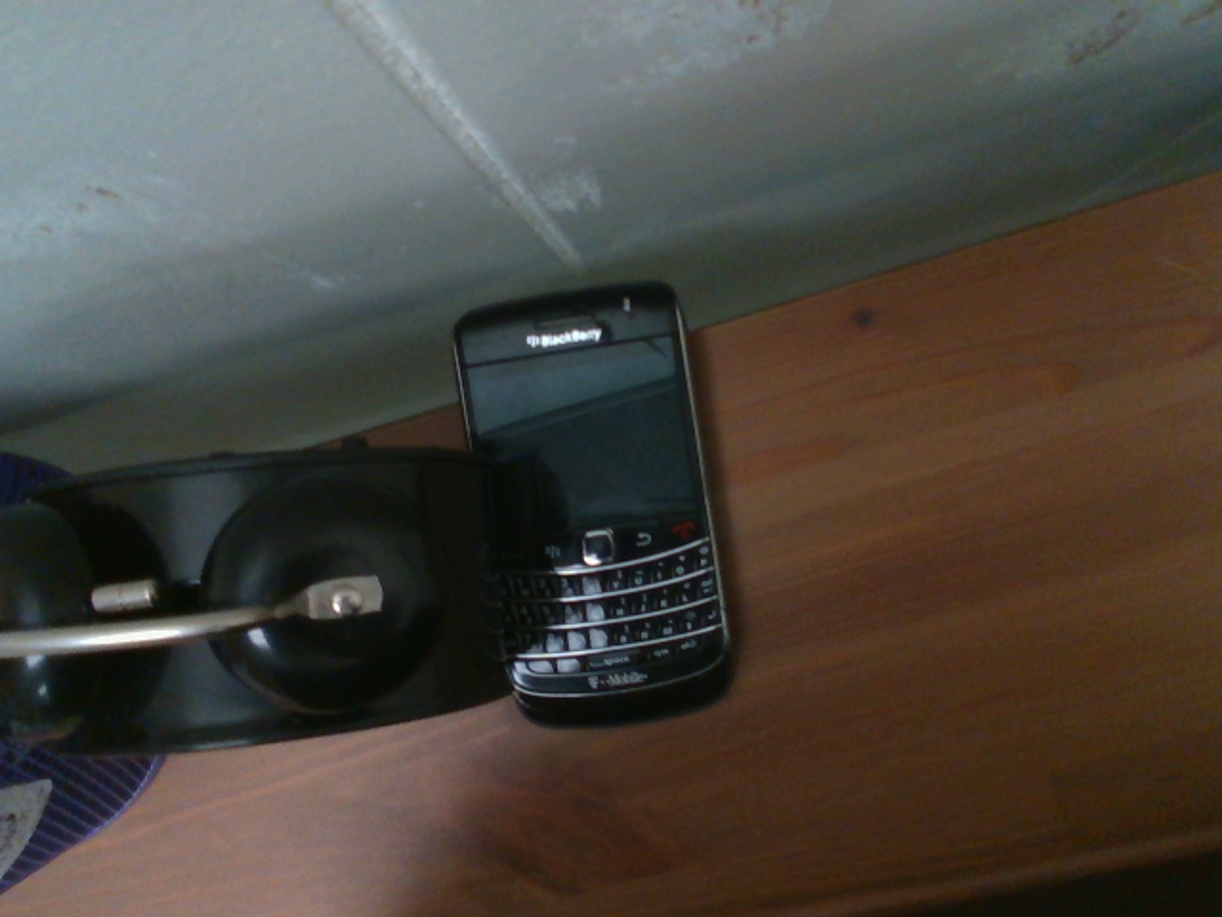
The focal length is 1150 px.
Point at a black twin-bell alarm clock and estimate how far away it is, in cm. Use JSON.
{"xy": [222, 600], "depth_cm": 18.7}
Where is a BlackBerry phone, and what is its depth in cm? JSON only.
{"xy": [575, 381], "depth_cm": 28.2}
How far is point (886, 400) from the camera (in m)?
0.29
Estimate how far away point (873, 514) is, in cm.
29.0
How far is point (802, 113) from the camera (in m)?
0.24
